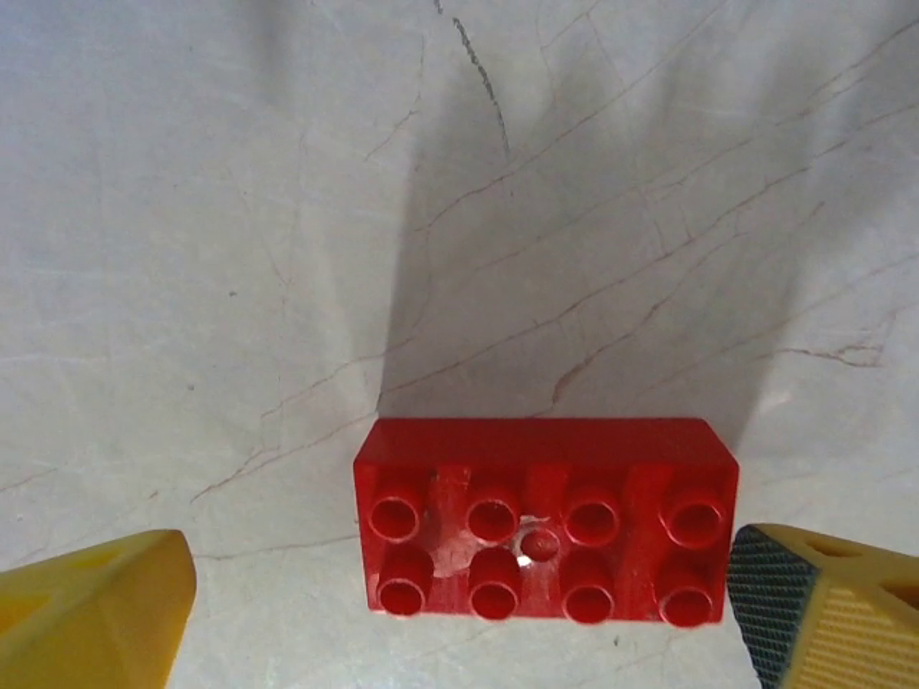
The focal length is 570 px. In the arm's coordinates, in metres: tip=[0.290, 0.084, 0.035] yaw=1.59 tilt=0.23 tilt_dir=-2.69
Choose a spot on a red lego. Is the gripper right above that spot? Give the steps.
Red lego: pixel (582, 520)
Going straight down, the gripper lands at: (464, 541)
Gap right in the image ≈ 0.019 m
Gap up in the image ≈ 0.006 m
Image right, in the arm's axes = (cos(yaw), sin(yaw)) = (cos(1.59), sin(1.59)) = (-0.019, 1.000)
Image up, in the arm's axes = (-sin(yaw), cos(yaw)) = (-1.000, -0.019)
Move = gap right × image right + gap up × image up = 0.019 × (-0.019, 1.000) + 0.006 × (-1.000, -0.019) = (-0.006, 0.019) m
Target = tip + move = (0.290, 0.084) + (-0.006, 0.019) = (0.284, 0.103) m
Length of the move = √((-0.006)² + 0.019²) = 0.01992 m
Lined up (within 0.02 m)? 0.01992 < 0.02, so yes
